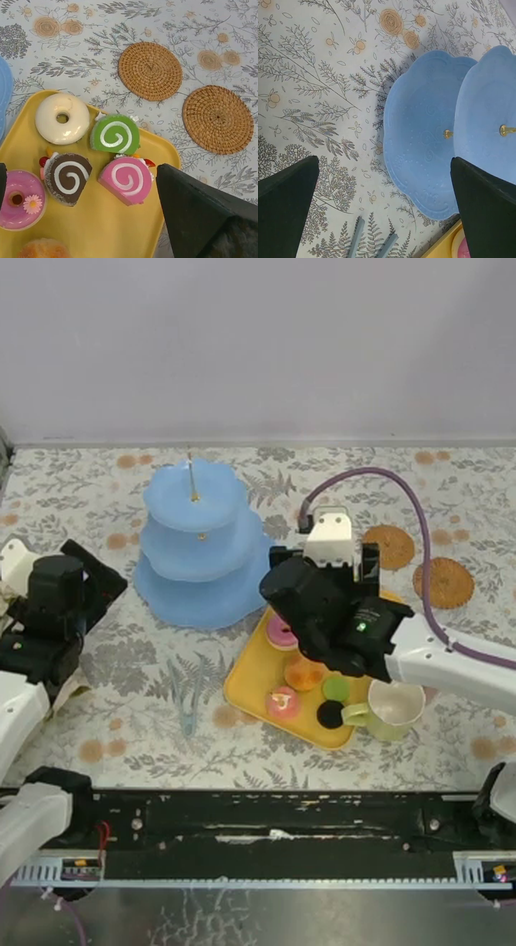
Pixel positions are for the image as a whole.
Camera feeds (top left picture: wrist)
Compute the depth of the pink roll at <126, 179> in camera coordinates. Report lengths in inches. Reply in plain English.
Close to 12.3 inches.
How far is the white donut at <62, 117> from me, looking through this camera? Report lengths in inches. Reply in plain English.
Close to 13.7 inches.
What is the depth value of the yellow tray at <126, 233>? Report lengths in inches. Reply in plain English.
It's 12.8 inches away.
